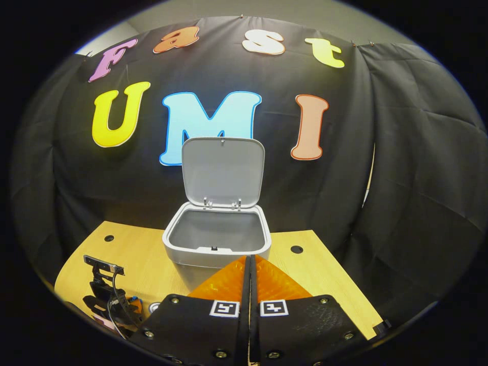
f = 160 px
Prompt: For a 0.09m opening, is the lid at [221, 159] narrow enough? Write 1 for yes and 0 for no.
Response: 0

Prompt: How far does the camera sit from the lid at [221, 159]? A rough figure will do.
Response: 35cm

